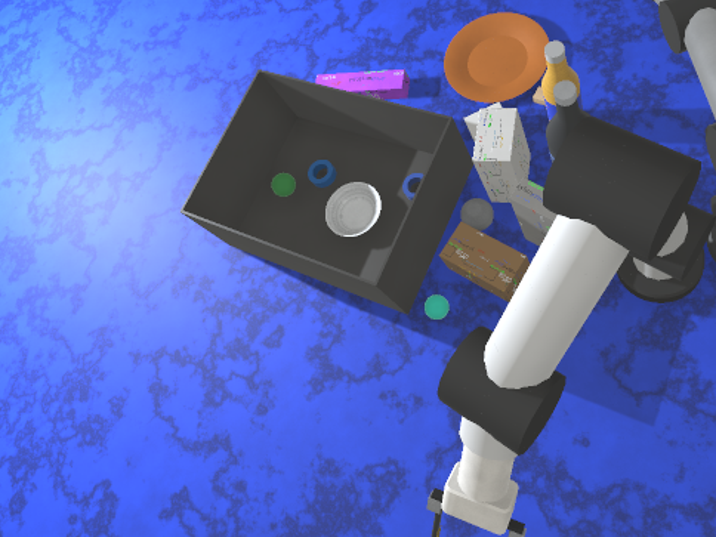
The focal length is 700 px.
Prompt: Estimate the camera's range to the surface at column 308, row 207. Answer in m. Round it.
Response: 1.3 m from the camera.

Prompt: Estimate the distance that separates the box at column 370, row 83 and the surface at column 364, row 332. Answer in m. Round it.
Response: The distance is about 0.5 m.

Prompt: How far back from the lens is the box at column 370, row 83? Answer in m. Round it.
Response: The box at column 370, row 83 sits about 1.3 m away.

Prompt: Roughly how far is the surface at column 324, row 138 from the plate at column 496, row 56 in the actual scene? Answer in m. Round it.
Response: roughly 0.4 m

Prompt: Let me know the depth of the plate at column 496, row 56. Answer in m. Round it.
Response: 1.3 m from the camera.

